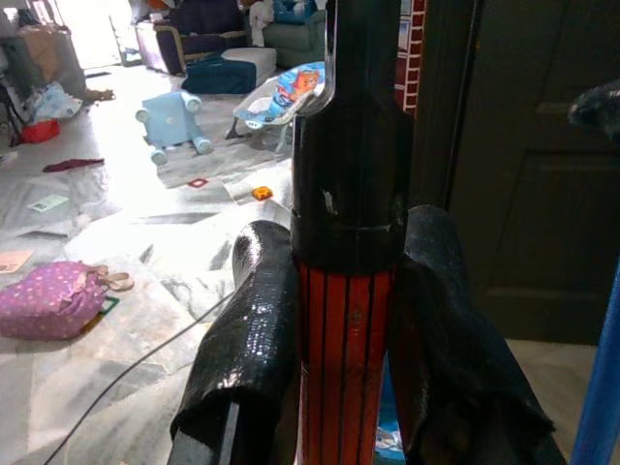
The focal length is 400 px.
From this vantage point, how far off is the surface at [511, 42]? Roughly 669 mm.
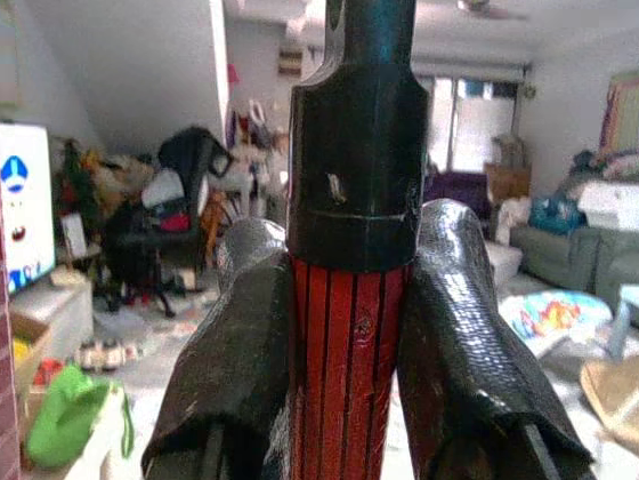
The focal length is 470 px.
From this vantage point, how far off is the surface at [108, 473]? Roughly 1058 mm.
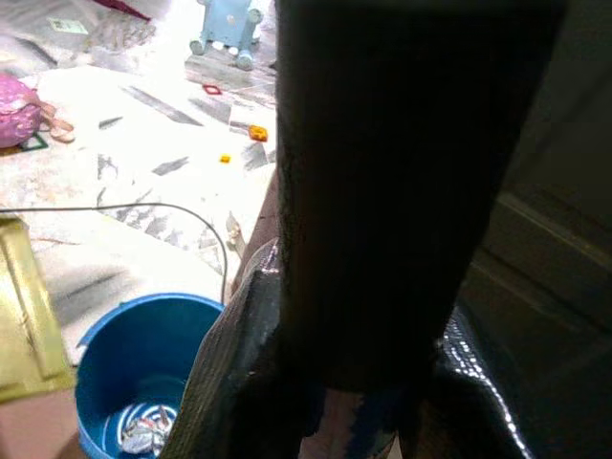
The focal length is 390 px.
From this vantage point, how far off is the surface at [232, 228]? Roughly 1113 mm.
